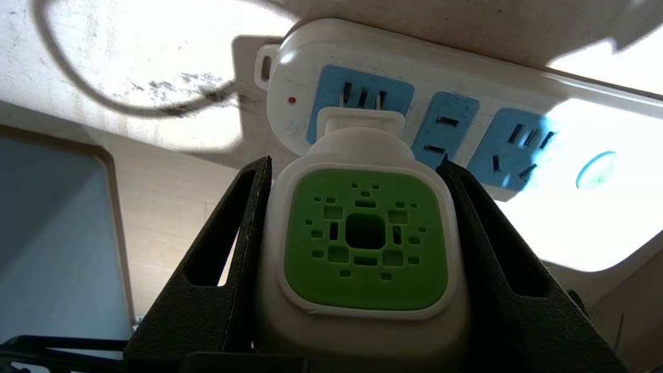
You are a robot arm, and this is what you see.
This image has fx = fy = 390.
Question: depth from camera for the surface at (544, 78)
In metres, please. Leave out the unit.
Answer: 0.18

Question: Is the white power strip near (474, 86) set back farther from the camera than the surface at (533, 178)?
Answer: no

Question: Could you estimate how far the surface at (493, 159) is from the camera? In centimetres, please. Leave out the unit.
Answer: 19

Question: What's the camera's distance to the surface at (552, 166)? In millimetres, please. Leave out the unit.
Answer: 195

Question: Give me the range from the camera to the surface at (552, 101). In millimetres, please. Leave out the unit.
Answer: 176

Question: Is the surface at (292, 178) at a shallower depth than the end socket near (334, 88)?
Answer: yes

